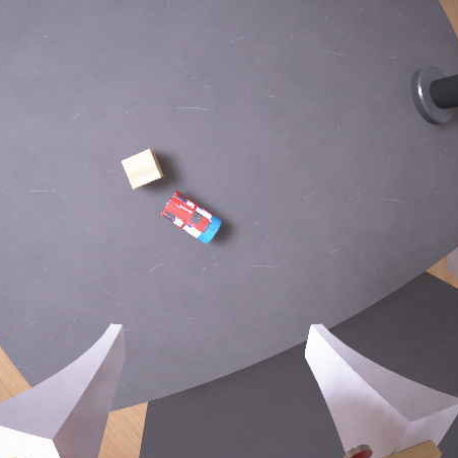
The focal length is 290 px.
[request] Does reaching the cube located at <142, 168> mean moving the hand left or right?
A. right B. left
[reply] B.
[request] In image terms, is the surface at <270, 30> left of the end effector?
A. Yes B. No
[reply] B.
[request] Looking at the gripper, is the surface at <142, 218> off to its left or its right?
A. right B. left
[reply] B.
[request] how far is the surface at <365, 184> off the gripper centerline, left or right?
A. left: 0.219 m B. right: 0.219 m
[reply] B.
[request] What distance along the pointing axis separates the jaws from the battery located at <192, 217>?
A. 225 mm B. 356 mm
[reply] A.
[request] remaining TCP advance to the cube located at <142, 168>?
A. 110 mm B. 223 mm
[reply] B.
